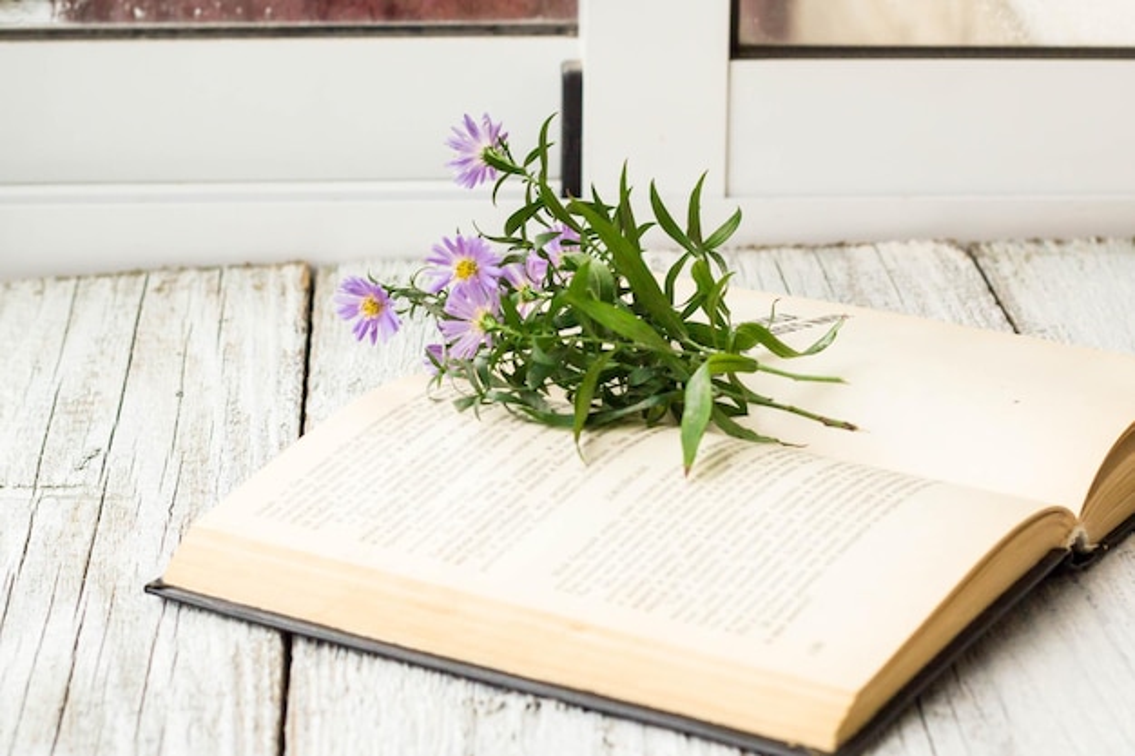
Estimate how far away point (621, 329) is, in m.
0.816
